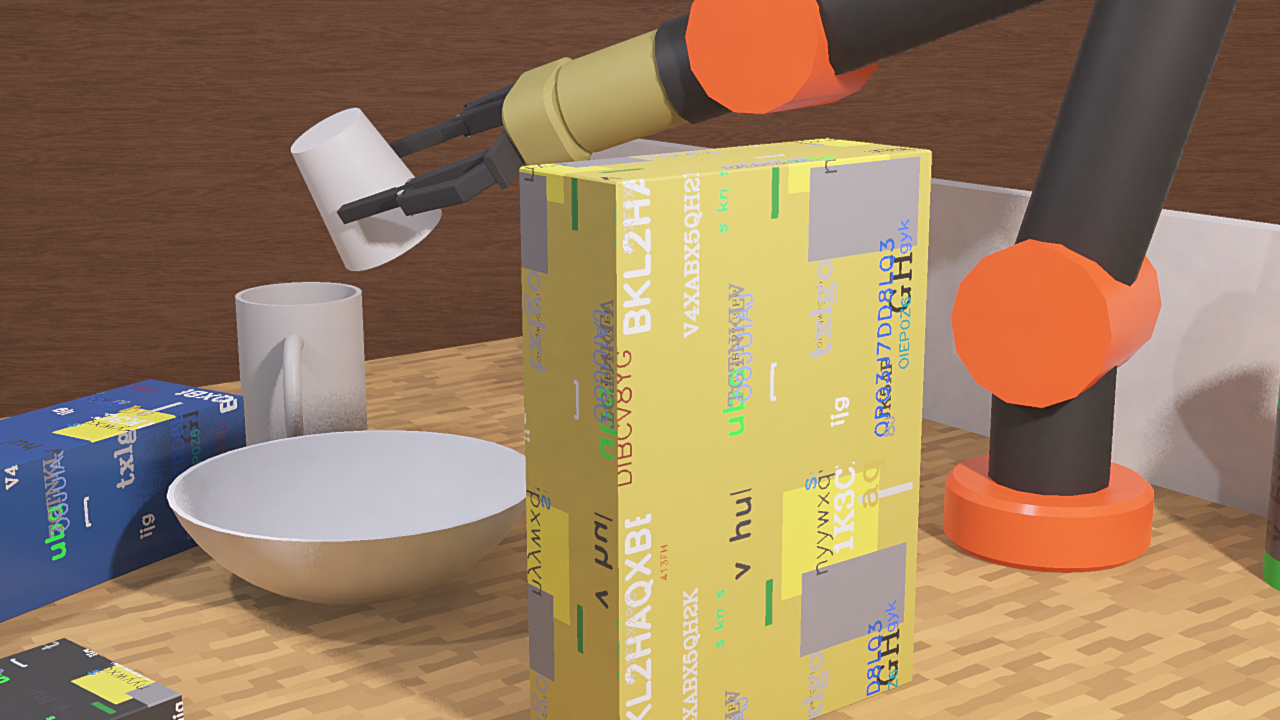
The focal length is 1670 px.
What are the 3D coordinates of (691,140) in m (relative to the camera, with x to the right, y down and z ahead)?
(0.114, -0.485, 3.687)

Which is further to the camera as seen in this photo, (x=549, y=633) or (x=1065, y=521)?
(x=1065, y=521)

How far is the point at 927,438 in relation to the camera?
109.2cm

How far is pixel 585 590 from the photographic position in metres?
0.626

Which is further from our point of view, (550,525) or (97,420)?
(97,420)

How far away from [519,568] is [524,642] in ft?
0.318

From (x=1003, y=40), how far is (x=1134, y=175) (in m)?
2.993

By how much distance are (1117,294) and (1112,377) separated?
5.4 cm

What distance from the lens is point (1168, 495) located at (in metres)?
0.974

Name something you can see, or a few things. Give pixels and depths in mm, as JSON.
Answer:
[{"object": "mug", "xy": [301, 360], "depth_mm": 962}, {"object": "box", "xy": [723, 428], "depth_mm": 626}]

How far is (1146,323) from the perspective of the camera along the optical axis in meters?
0.870

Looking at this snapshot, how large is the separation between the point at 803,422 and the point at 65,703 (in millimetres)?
305

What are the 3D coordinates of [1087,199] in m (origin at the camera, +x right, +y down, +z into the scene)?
(0.220, -0.079, 0.819)

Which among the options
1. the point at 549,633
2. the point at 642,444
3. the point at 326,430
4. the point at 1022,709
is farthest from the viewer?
the point at 326,430

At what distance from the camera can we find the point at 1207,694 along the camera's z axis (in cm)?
71.0

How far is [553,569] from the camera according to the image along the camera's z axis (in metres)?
0.641

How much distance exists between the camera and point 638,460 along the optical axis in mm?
603

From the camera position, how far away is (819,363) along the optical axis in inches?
25.64
